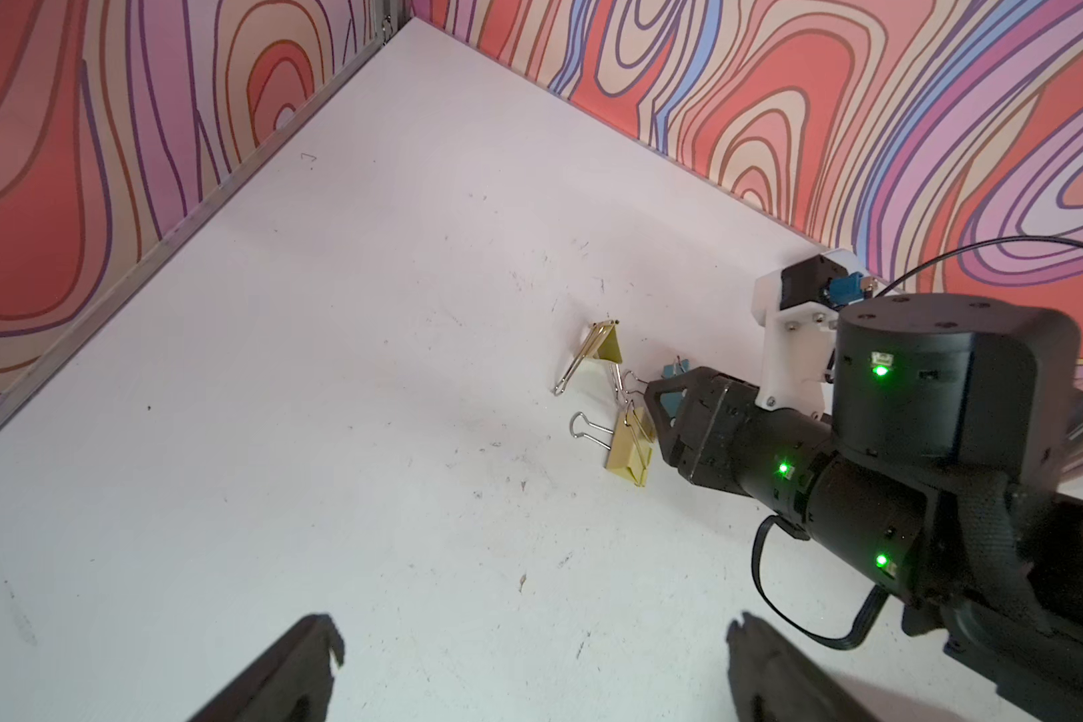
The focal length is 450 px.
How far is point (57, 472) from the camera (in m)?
0.269
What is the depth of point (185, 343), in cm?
31.5
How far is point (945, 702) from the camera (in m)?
0.355
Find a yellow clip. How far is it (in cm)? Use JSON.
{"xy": [634, 439], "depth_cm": 35.6}
